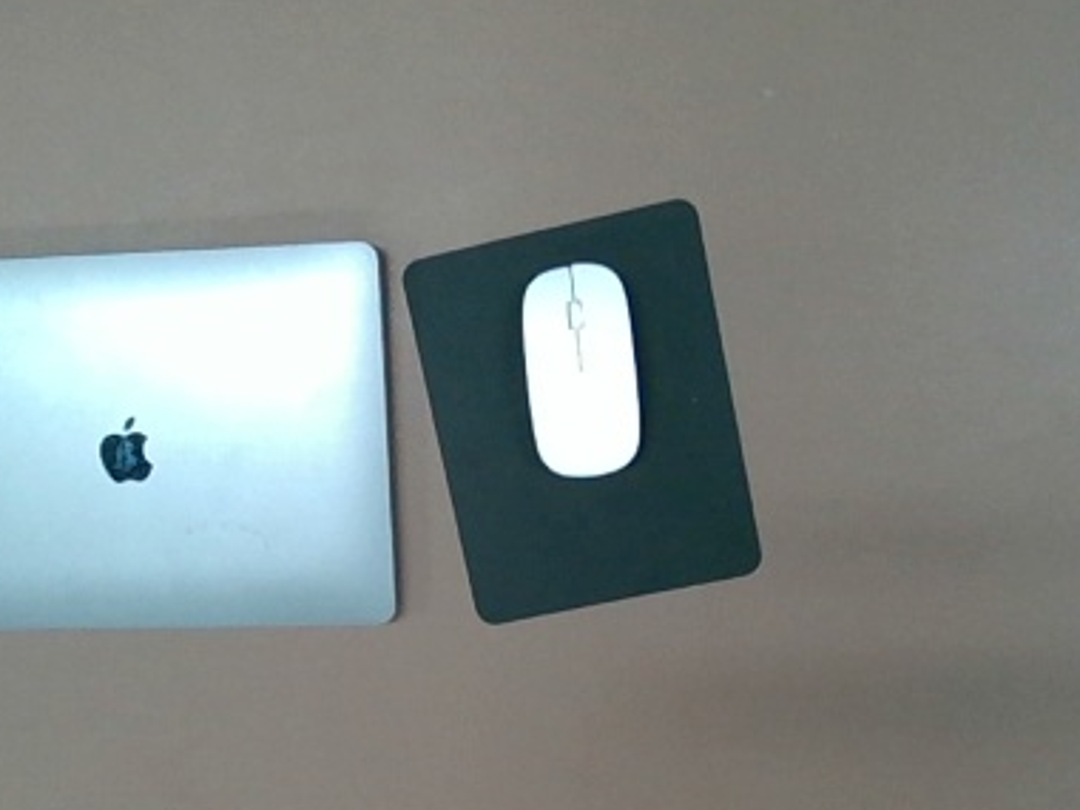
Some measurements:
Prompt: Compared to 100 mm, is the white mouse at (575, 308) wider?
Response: No

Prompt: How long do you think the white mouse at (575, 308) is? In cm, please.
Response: About 11.1 cm

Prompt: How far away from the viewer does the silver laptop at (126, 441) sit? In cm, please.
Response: About 62.2 cm

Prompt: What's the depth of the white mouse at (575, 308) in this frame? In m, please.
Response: About 0.580 m

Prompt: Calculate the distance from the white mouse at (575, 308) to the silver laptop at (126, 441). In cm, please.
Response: About 26.3 cm

